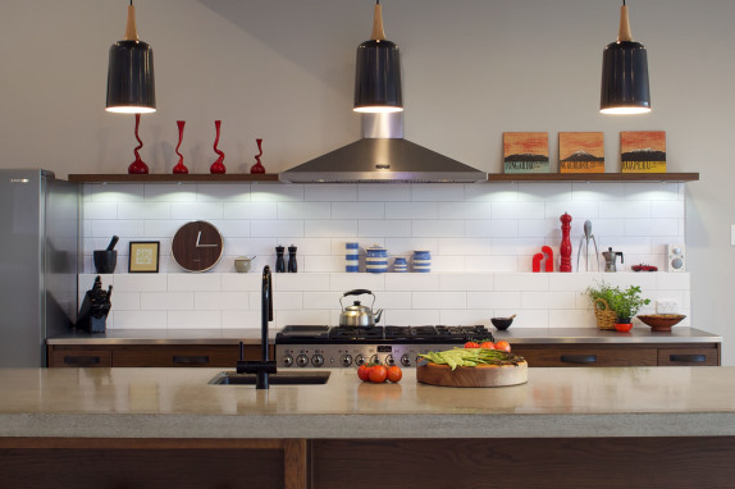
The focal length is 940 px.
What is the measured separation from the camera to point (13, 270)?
4.71m

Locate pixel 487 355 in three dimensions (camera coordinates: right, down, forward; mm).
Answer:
(397, 368, 3104)

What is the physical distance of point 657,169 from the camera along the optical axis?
17.7ft

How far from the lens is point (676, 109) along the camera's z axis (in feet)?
18.0

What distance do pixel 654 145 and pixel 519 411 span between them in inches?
128

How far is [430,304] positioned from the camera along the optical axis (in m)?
5.42

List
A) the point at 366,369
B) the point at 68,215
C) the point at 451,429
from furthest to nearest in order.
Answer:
the point at 68,215
the point at 366,369
the point at 451,429

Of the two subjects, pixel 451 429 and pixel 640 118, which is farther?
pixel 640 118

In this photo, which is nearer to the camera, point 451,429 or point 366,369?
point 451,429

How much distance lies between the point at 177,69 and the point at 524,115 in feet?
6.68

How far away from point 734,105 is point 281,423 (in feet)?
13.1

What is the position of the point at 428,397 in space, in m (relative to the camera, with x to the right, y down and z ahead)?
(0.19, 0.47, 2.85)

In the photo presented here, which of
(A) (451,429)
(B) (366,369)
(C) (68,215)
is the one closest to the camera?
(A) (451,429)

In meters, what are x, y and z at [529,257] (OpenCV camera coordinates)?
(0.95, 0.08, 5.50)

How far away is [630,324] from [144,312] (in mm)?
2733

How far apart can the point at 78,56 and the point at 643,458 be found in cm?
398

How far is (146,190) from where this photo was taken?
17.9 ft

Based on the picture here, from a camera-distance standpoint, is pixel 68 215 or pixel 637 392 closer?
pixel 637 392

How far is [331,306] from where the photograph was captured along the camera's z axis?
5.41m

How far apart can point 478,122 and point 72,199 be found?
92.8 inches

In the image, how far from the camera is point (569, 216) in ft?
17.8

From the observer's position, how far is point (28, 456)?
2.97m

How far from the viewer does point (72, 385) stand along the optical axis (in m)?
3.12
